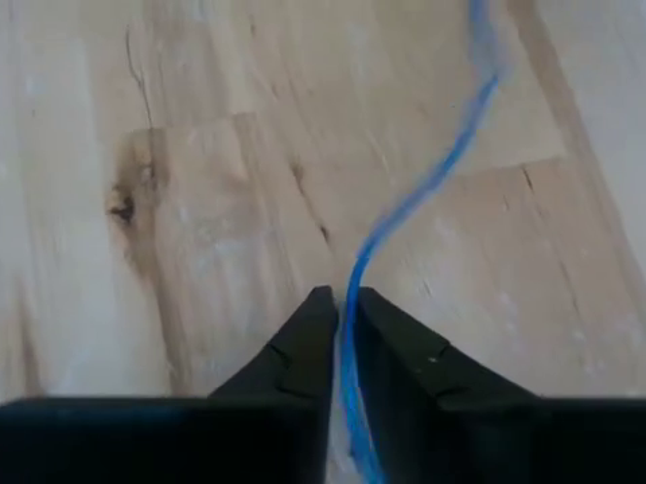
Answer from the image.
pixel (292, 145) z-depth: 11 centimetres
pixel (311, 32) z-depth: 12 centimetres
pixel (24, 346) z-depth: 9 centimetres
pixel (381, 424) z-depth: 8 centimetres
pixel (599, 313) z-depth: 10 centimetres
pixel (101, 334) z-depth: 9 centimetres
